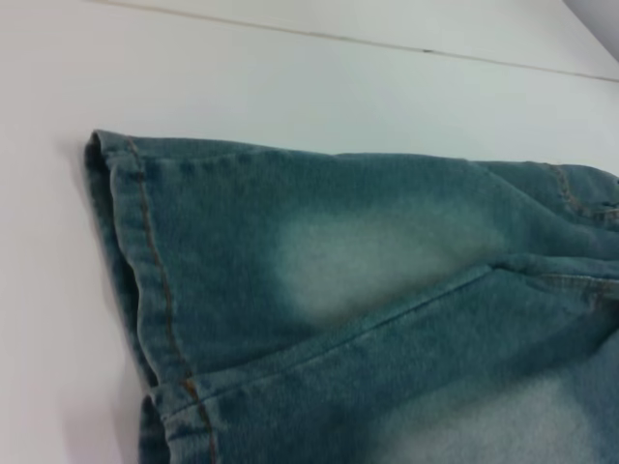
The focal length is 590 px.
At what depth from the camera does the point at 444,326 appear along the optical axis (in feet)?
1.009

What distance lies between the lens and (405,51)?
0.559 meters

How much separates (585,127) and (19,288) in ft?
2.021

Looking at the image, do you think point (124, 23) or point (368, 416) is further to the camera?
point (124, 23)

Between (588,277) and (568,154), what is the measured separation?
0.247 meters

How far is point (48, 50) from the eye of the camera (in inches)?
13.13

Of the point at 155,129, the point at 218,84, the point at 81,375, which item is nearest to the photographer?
the point at 81,375

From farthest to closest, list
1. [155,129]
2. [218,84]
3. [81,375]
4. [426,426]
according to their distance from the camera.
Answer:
[218,84] > [155,129] > [426,426] > [81,375]

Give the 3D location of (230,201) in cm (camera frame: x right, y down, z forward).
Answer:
(-4.0, -1.8, 32.2)

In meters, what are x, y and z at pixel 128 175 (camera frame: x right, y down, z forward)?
(-0.086, -0.030, 0.292)

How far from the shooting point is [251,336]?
0.916 feet

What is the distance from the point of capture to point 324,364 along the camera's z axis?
0.853 feet

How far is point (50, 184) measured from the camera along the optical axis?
281mm

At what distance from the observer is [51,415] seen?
0.221 meters

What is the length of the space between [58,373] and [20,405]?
0.018m

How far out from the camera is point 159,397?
0.213 metres

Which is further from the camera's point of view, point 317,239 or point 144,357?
point 317,239

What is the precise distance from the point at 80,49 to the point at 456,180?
246mm

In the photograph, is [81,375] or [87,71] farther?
[87,71]

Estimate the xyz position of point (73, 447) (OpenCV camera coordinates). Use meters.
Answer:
(-0.084, 0.078, 0.218)

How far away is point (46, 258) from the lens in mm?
258

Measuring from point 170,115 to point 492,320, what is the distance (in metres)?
0.219
